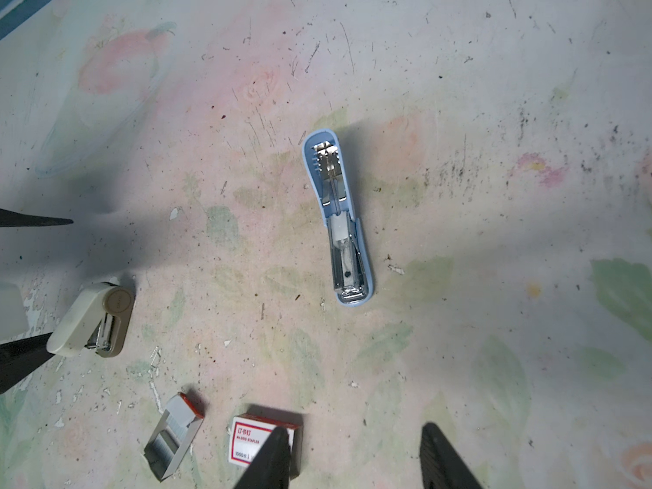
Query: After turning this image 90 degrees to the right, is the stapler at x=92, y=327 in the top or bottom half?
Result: top
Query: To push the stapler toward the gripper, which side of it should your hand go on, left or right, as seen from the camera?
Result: left
